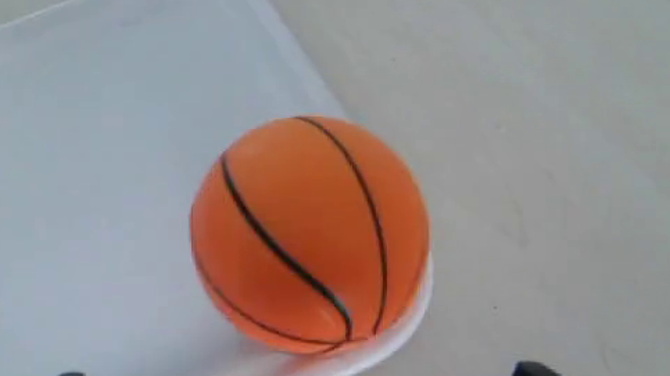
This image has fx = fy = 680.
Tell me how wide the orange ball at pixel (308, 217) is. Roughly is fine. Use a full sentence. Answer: A gripper closing on the orange ball at pixel (308, 217) needs an opening of about 5 cm.
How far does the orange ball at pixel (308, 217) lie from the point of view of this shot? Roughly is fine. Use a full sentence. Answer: In camera coordinates, the orange ball at pixel (308, 217) has a depth of 15 cm.
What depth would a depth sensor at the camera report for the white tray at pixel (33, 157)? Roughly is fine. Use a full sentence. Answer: The estimated depth of the white tray at pixel (33, 157) from the camera is 24 cm.
